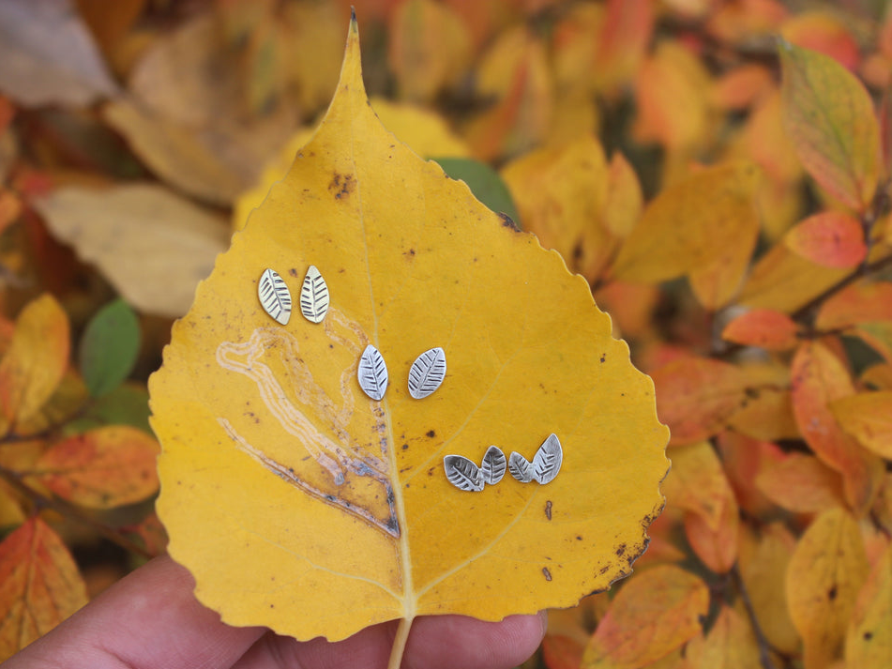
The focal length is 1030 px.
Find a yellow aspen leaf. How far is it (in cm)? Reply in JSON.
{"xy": [388, 452], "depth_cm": 20.3}
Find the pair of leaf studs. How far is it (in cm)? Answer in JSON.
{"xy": [496, 466], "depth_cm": 20.2}
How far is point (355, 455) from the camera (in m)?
0.202
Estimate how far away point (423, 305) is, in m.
0.196
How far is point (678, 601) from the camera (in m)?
0.222
